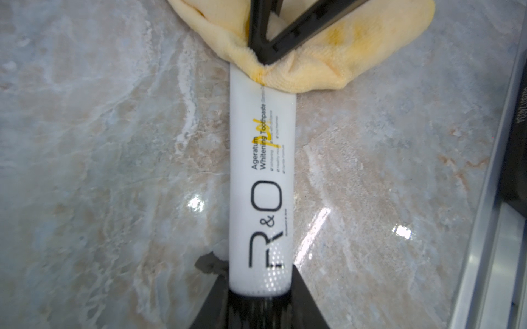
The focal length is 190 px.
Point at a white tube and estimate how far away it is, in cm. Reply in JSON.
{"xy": [262, 107], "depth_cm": 10.1}
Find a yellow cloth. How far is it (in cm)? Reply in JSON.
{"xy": [381, 26], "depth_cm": 10.4}
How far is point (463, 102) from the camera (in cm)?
16.6
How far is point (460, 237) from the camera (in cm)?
13.2
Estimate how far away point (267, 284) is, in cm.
7.2
